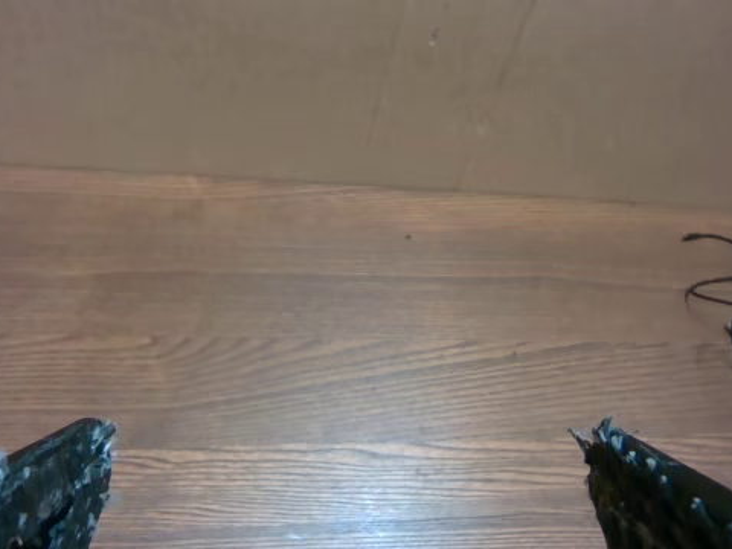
- distance from camera to the surface at (627, 519) (centimetres): 9
- distance from camera to the surface at (688, 165) (centimetres): 76
- distance from camera to the surface at (330, 275) (centimetres): 63
- distance from camera to the surface at (685, 232) (centimetres): 79
- distance from camera to the surface at (183, 182) (centimetres): 68
